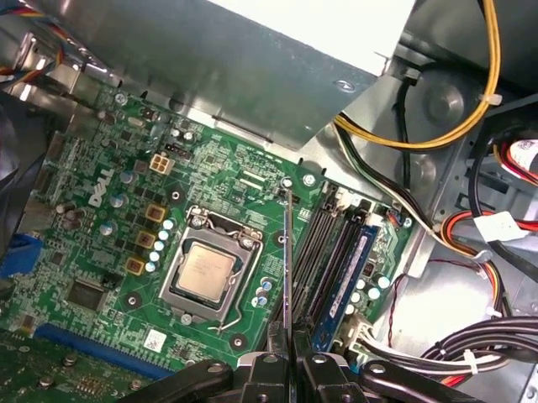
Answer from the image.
> Distance between the CPU at [205, 273] and the motherboard at [101, 194] please
8.5 cm
> Ignore everything else; how wide is the CPU at [205, 273]?
3.1 cm
> Tell me how far into the scene the CPU at [205, 273] sits, measured from the camera.
21.4 cm
